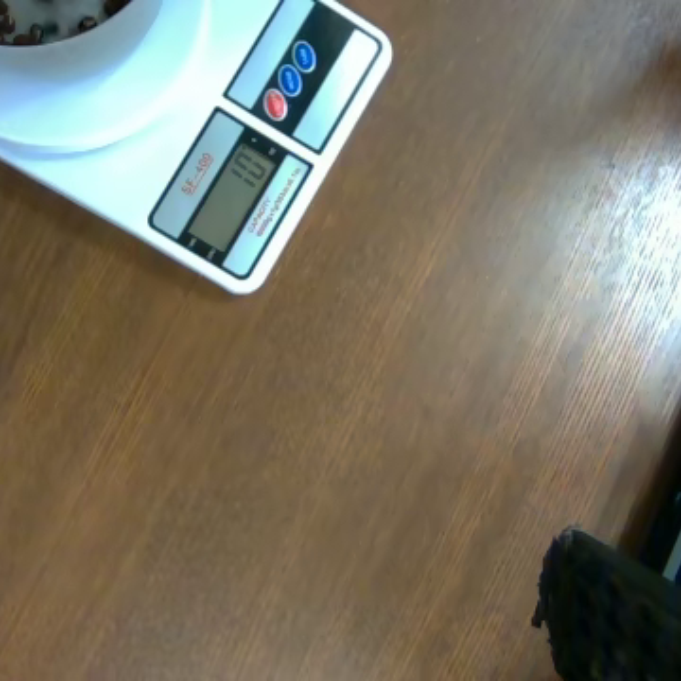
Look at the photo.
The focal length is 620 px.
Robot: what's my move to the display @ (233,184) in my own frame, on all axes? Reply in plain English. -> Move the gripper 1.6cm to the left, 0.9cm up and 23.1cm forward.
